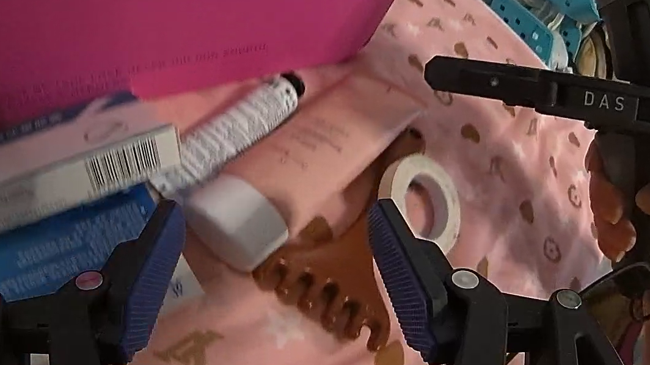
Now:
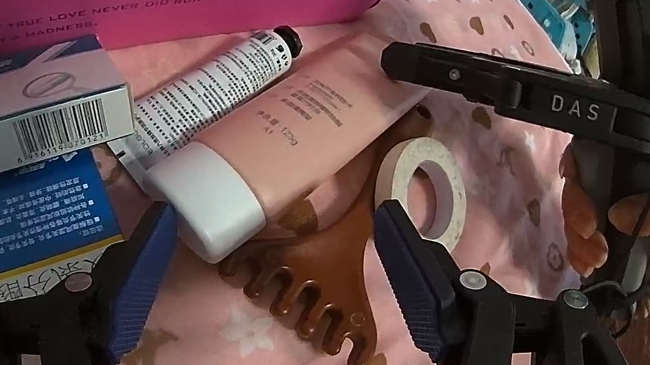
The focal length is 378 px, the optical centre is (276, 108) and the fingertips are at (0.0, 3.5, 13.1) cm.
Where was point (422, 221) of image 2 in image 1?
[422, 227]
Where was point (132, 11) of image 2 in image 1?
[160, 68]
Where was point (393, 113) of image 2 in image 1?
[386, 137]
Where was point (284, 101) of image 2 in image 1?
[292, 136]
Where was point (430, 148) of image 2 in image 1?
[422, 164]
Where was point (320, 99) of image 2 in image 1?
[322, 132]
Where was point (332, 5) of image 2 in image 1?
[329, 48]
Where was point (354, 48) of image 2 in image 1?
[348, 86]
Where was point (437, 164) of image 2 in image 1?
[429, 176]
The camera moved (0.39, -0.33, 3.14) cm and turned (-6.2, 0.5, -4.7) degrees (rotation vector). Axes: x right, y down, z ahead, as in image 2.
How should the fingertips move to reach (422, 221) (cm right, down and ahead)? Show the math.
In image 1: (422, 227)
Lens distortion: too large to triangulate
Depth by eye ≈ 16.5 cm
Right of the camera ≈ 7.0 cm
Down from the camera ≈ 5.4 cm
Offset = (right, down, depth) - fingertips = (7.0, 5.4, 16.5) - (0.0, 3.5, 13.1) = (7.0, 1.9, 3.4) cm
Is that point where the fingertips would close? no
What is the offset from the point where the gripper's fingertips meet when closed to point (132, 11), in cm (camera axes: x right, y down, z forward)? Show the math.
In image 1: (160, 68)
Lens distortion: too large to triangulate
Depth by eye ≈ 14.8 cm
Right of the camera ≈ -6.1 cm
Down from the camera ≈ -4.1 cm
Offset = (right, down, depth) - fingertips = (-6.1, -4.1, 14.8) - (0.0, 3.5, 13.1) = (-6.1, -7.6, 1.7) cm
Is that point where the fingertips would close? no
